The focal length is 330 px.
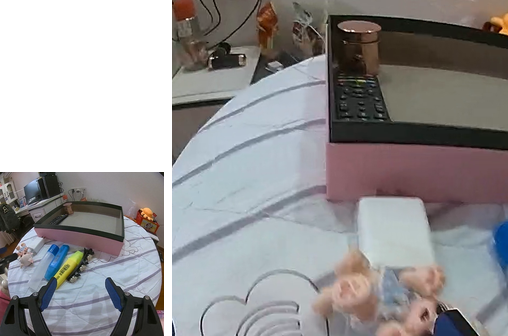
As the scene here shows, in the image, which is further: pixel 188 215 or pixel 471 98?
pixel 471 98

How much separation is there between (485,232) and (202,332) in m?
0.178

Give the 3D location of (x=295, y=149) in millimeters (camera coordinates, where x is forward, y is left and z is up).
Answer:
(246, 33, 14)

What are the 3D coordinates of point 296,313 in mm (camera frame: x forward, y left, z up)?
(149, 21, -71)

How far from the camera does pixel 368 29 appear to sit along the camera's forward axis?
0.318 m

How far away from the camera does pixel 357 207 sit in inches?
8.21

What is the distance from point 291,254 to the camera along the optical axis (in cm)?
17.5

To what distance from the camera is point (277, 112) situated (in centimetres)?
28.6

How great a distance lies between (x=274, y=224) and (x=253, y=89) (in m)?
0.187

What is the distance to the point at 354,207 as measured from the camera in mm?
207

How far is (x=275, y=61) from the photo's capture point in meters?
1.095

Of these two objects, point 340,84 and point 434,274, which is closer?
point 434,274

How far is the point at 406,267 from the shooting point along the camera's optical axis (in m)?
0.154

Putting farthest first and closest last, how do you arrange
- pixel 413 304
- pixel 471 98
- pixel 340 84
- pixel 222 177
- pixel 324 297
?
pixel 471 98
pixel 340 84
pixel 222 177
pixel 324 297
pixel 413 304

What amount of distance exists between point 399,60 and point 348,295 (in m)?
0.317

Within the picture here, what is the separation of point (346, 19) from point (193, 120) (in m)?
0.720

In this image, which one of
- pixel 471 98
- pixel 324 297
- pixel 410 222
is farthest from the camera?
pixel 471 98

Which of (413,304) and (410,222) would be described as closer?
(413,304)

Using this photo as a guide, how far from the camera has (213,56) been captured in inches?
39.19

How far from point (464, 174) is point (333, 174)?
0.273ft

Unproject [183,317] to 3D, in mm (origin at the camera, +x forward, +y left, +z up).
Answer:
(141, 79, -75)

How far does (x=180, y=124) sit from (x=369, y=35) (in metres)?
0.793

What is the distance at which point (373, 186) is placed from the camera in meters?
0.205
